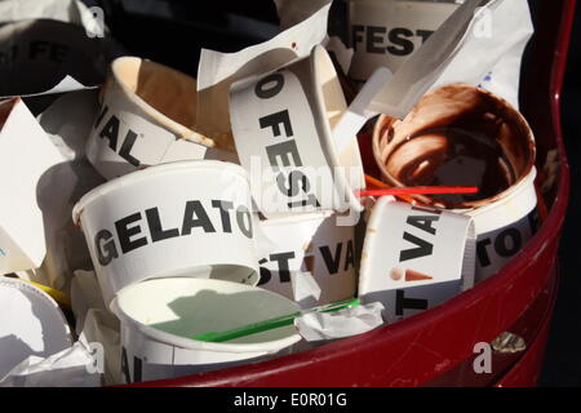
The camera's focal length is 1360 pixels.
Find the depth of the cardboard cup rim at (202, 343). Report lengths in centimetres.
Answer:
54.7 centimetres
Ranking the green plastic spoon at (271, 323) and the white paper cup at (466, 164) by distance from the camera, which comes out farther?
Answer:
The white paper cup
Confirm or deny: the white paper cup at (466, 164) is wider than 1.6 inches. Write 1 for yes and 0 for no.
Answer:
1
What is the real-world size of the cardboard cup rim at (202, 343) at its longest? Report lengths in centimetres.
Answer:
7.8 centimetres
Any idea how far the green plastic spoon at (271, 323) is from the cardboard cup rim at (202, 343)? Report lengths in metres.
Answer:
0.043 metres
